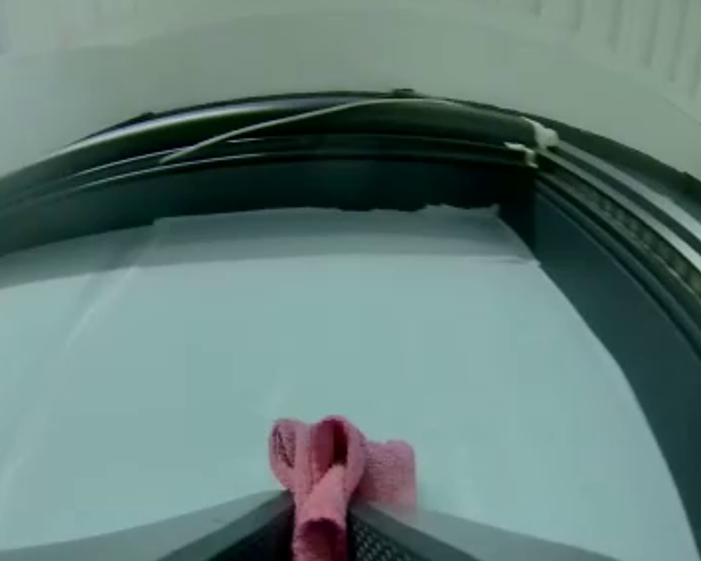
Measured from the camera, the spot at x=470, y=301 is 22 cm away.
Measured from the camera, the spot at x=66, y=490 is 9 cm away.
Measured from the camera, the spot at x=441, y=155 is 29 cm away.
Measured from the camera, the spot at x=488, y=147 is 29 cm away.
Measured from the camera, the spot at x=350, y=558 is 7 cm away.
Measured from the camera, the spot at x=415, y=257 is 27 cm away.
